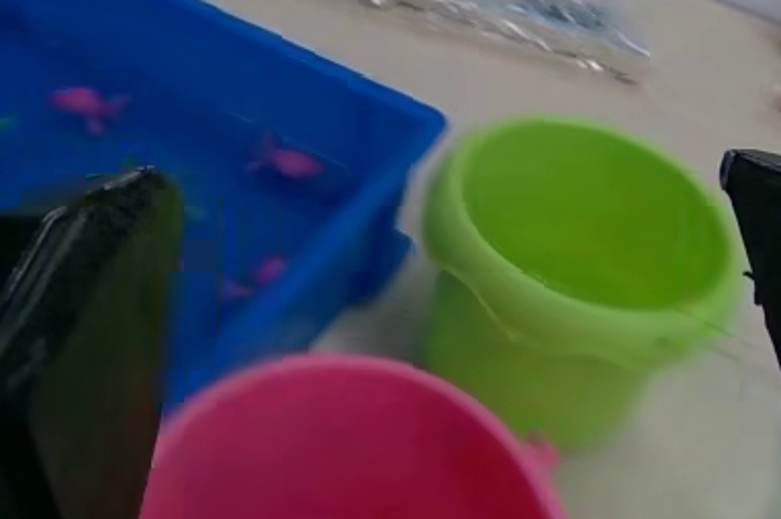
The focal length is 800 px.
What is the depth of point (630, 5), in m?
0.630
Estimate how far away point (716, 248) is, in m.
0.272
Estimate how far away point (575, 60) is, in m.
0.546
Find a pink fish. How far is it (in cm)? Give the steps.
Pixel: (78, 101)
Endpoints: (52, 101), (116, 116)
Span in the image = √((116 - 52)² + (116 - 101)²) = 66 px
True span ≈ 3.2 cm
Depth = focal length · true span / span in the image = 800 · 3.2 / 66 = 38.8 cm
